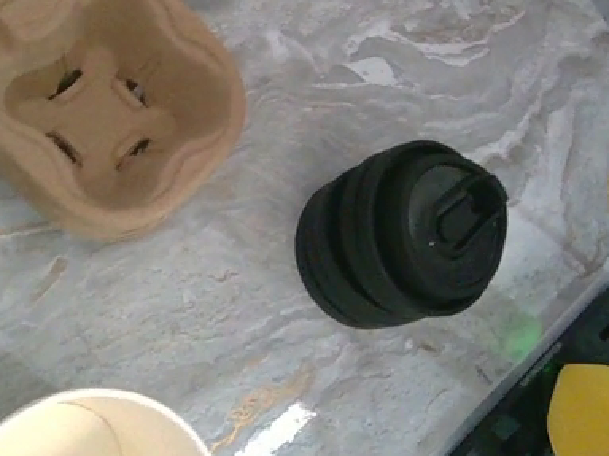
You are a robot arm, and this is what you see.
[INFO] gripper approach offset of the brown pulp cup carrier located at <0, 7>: 185 millimeters
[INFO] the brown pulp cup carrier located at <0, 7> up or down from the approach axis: Up
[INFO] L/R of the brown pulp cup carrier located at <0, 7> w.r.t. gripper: Left
